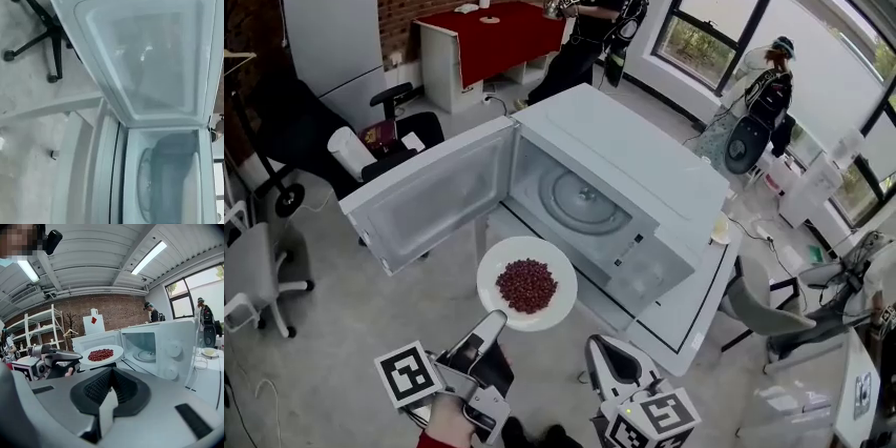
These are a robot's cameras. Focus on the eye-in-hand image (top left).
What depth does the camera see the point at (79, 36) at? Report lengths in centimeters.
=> 22.7cm.
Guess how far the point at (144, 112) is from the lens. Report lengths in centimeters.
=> 34.1cm.
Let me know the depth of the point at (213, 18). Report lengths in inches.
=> 5.9in.
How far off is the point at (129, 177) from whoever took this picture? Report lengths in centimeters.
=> 33.2cm.
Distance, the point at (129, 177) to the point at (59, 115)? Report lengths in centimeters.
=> 91.7cm.
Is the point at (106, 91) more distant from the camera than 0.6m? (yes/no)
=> No.
